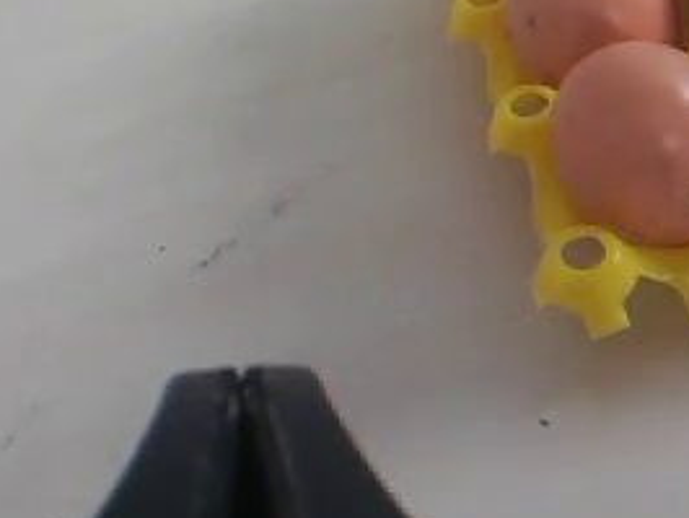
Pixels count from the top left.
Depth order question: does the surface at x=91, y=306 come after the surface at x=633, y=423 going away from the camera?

yes

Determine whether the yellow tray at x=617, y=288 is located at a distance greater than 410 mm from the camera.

no

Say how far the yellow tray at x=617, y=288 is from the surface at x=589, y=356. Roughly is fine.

31 mm

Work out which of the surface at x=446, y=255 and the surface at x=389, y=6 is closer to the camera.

the surface at x=446, y=255

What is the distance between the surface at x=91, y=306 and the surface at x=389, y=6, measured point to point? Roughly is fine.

157 mm

